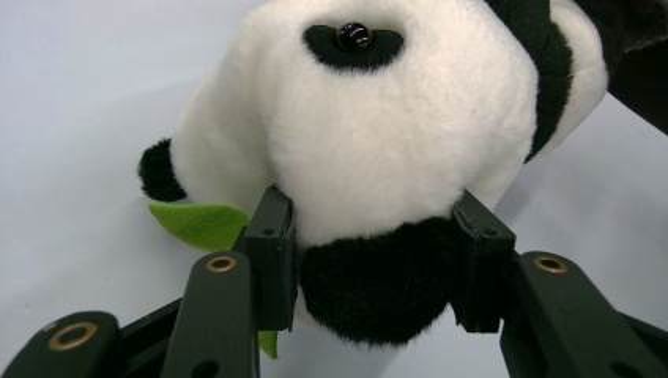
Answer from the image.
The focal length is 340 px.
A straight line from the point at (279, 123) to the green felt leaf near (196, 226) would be 6.1 centimetres long.
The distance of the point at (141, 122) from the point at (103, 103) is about 2.2 centimetres.
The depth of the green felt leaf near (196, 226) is 12.4 centimetres.
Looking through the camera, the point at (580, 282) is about 6.2 centimetres away.
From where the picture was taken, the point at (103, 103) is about 18.1 centimetres away.
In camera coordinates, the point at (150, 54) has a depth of 21.0 centimetres.
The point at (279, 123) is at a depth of 8.5 centimetres.
